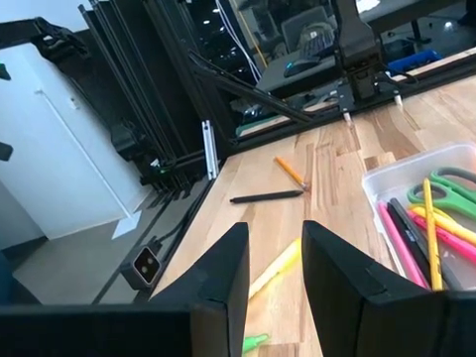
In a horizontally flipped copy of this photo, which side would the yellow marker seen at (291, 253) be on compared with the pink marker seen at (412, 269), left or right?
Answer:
right
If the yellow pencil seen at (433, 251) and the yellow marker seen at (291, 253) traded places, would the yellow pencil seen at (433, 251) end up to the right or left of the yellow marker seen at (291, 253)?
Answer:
left
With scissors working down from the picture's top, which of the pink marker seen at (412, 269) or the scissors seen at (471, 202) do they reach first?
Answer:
the scissors
